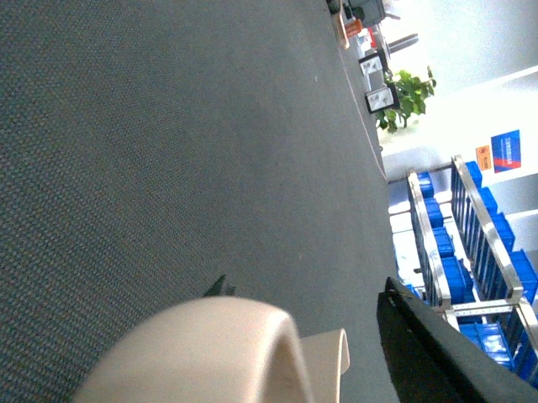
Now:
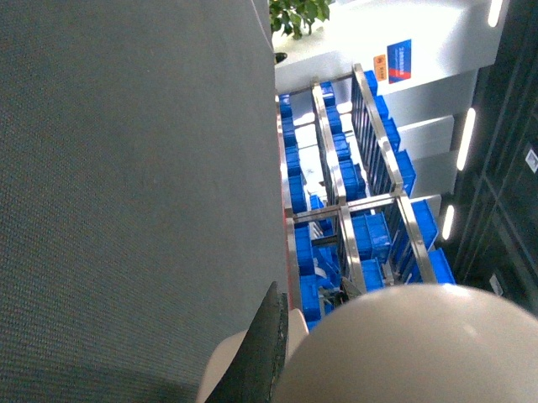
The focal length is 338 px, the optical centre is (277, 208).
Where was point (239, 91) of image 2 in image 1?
[375, 261]
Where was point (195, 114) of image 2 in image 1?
[358, 333]
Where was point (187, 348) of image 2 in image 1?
out of view
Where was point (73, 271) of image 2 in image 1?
out of view
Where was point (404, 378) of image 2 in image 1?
out of view
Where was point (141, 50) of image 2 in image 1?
[332, 311]
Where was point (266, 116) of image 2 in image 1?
[390, 266]
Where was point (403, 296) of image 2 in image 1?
out of view
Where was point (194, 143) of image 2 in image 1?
[361, 371]
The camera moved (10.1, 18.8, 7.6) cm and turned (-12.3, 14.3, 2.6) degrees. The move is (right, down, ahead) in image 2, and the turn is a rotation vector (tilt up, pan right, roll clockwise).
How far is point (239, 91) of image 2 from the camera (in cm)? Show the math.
In image 1: (375, 261)
Lens distortion: small
Without the rotation = (375, 261) rotated by (12.3, -14.3, -2.6) degrees = (288, 185)
Shift in y = 185 - 91 = 94 px
Pixels from centre = 185 - 208 = -23 px
Depth = (focal length · move down - pixels from centre · move ahead) / shift = (338 · 18.8 - (-23) · 7.6) / 94 = (6354.4 - (-174.8)) / 94 = 6529.2 / 94 = 69.5 cm
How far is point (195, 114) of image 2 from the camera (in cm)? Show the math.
In image 1: (358, 333)
Lens distortion: small
Without the rotation = (358, 333) rotated by (12.3, -14.3, -2.6) degrees = (274, 251)
Shift in y = 251 - 114 = 137 px
Pixels from centre = 251 - 208 = 43 px
Depth = (focal length · move down - pixels from centre · move ahead) / shift = (338 · 18.8 - 43 · 7.6) / 137 = (6354.4 - 326.8) / 137 = 6027.6 / 137 = 44.0 cm
